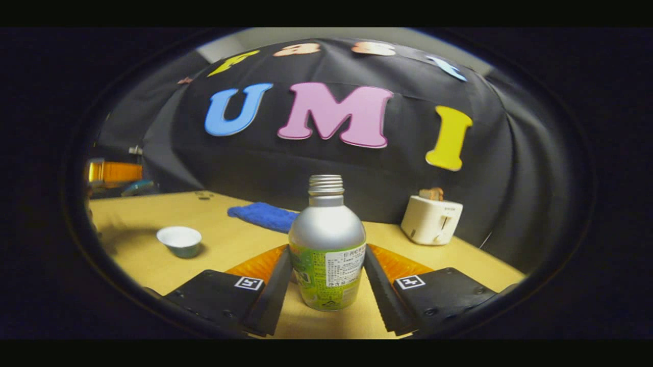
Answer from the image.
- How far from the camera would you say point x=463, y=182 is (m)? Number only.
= 0.494
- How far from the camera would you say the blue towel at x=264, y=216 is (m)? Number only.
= 0.436
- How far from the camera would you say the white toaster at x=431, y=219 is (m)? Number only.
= 0.386
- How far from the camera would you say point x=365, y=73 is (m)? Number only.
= 0.443
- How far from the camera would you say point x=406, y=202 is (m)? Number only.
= 0.566
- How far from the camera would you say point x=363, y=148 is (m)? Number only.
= 0.518
